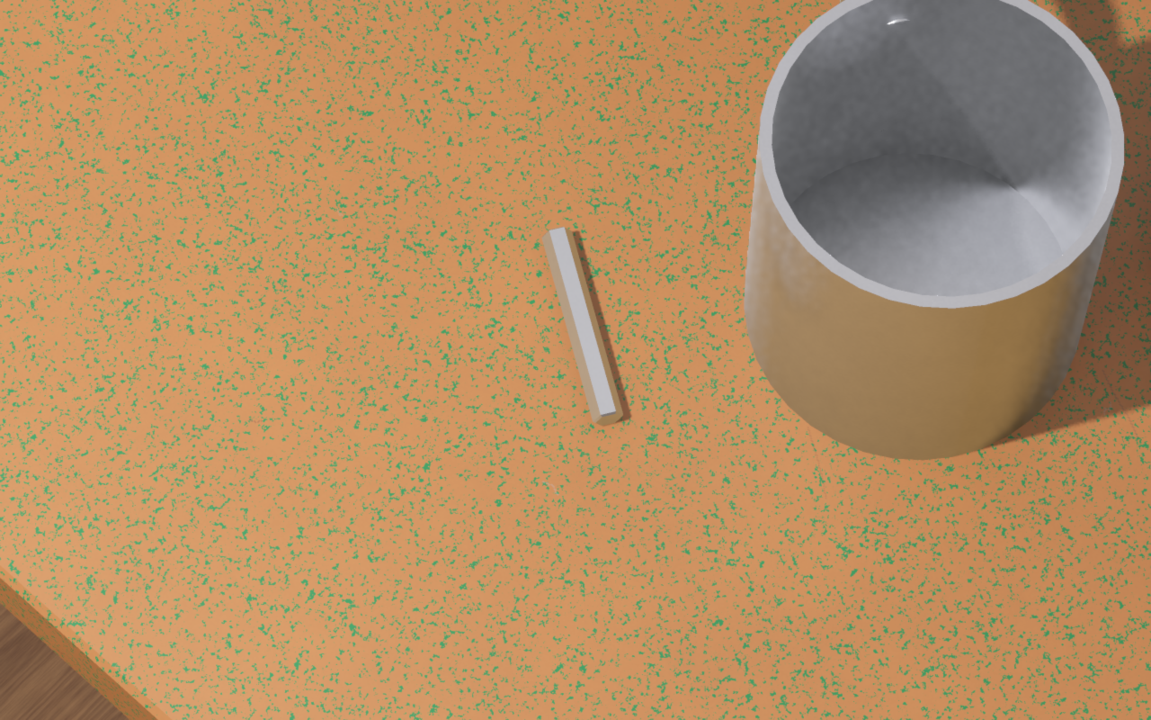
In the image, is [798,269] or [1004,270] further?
[1004,270]

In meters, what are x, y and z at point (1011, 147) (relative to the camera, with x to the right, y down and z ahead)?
(0.112, -0.054, 1.207)

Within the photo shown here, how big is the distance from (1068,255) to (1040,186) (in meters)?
0.10

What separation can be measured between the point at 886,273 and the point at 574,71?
3.95 inches

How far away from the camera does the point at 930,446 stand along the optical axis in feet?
3.91

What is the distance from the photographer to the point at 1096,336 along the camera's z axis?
47.80 inches

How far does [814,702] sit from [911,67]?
16.1 centimetres

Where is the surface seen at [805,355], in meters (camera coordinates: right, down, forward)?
(0.057, -0.001, 1.170)

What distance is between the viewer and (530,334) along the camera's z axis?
1213 mm

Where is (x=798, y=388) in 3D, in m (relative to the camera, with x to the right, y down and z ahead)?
(0.056, 0.007, 1.191)

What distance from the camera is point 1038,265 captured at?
1217mm

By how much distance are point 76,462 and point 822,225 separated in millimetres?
202

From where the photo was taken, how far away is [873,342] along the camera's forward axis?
113.8cm

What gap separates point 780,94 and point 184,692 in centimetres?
21.1

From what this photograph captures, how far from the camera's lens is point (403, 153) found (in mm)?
1233

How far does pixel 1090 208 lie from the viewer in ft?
3.84

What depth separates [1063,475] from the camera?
3.934 ft

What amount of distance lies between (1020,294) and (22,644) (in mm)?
911

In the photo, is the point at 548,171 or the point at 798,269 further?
the point at 548,171

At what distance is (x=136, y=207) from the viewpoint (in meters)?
1.23

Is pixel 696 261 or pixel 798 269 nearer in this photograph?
pixel 798 269
